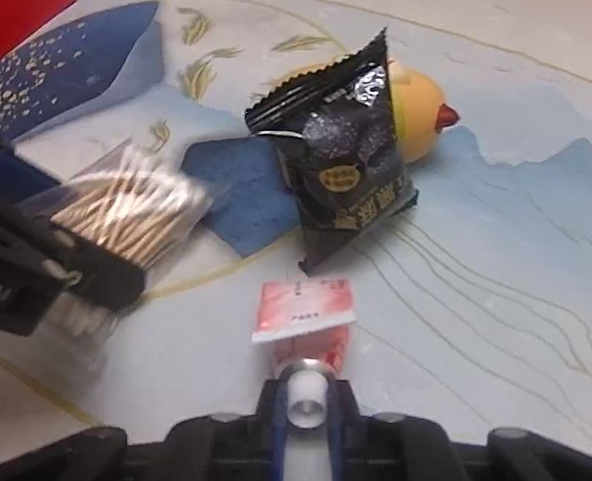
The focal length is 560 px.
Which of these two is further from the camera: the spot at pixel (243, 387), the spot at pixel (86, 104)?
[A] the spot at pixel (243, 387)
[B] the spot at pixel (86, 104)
B
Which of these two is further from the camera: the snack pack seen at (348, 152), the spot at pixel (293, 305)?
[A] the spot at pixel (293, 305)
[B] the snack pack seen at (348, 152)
B
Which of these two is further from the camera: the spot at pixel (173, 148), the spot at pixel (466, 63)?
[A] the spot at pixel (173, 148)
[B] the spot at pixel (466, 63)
B
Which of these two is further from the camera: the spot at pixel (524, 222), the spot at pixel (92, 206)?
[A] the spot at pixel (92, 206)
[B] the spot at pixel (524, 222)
B
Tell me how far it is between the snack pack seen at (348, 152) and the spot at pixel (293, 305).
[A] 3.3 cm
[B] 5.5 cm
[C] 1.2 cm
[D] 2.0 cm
B
